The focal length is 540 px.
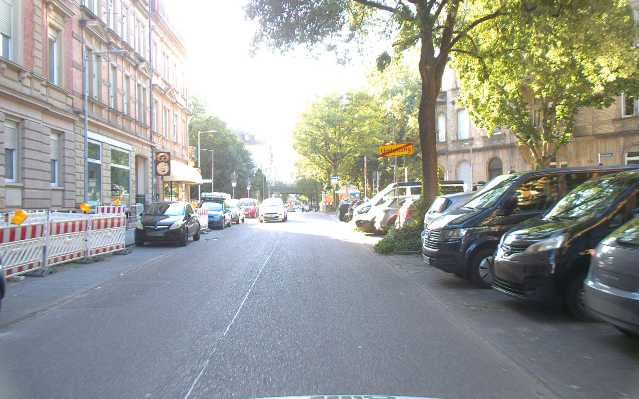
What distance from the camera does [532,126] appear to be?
29.6 m

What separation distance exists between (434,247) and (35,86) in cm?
1537

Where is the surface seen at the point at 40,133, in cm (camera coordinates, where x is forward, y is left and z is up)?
(1876, 994, 210)

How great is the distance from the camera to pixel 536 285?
6733mm

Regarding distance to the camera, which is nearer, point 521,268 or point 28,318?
point 521,268

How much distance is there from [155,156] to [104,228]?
1984cm

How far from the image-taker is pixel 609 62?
17078mm

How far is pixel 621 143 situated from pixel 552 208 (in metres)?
26.7

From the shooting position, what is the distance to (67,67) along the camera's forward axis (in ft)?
69.6

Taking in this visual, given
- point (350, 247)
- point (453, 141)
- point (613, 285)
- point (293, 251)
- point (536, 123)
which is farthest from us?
point (453, 141)

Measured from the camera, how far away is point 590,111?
32.2 m

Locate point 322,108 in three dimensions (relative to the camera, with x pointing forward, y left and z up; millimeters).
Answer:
(56617, 212, 8860)

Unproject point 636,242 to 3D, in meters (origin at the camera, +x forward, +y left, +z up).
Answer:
(5.04, -2.93, -0.42)

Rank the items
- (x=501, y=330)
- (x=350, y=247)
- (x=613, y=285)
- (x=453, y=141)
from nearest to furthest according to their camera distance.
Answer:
(x=613, y=285), (x=501, y=330), (x=350, y=247), (x=453, y=141)

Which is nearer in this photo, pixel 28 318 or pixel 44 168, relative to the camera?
pixel 28 318

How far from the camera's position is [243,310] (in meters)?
7.52

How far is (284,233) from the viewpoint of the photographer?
2294cm

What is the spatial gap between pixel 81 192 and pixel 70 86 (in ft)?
13.6

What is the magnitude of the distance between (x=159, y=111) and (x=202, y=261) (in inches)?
918

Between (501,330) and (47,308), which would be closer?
(501,330)

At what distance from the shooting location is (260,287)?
9467mm

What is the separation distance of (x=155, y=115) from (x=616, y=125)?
91.6 ft

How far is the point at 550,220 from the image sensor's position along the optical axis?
7.39 meters
